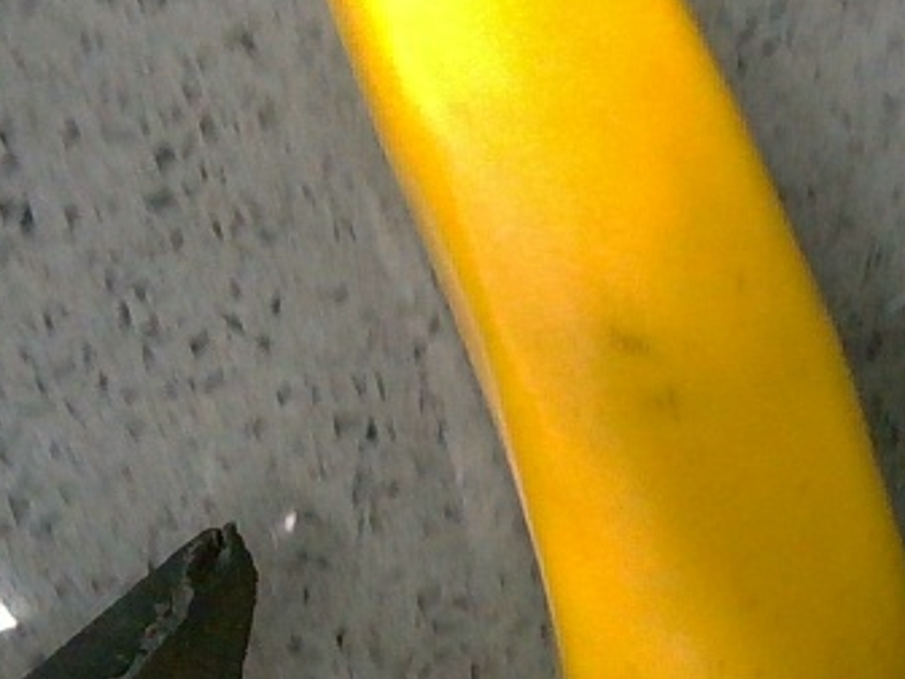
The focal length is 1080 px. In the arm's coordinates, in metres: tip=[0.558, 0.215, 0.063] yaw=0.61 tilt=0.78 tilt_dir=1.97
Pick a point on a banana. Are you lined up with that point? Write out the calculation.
Banana: pixel (620, 402)
Spot straight below the gripper: (650, 547)
Gap right in the image ≈ -0.007 m
Gap up in the image ≈ 0.011 m
Image right, in the arm's axes = (cos(yaw), sin(yaw)) = (cos(0.61), sin(0.61)) = (0.820, 0.573)
Image up, in the arm's axes = (-sin(yaw), cos(yaw)) = (-0.573, 0.820)
Move = gap right × image right + gap up × image up = -0.007 × (0.820, 0.573) + 0.011 × (-0.573, 0.820) = (-0.012, 0.005) m
New position = tip + move = (0.558, 0.215) + (-0.012, 0.005) = (0.546, 0.220) m
Distance to move = √((-0.012)² + 0.005²) = 0.013 m
Lined up (within 0.02 m)? 0.013 < 0.02, so yes
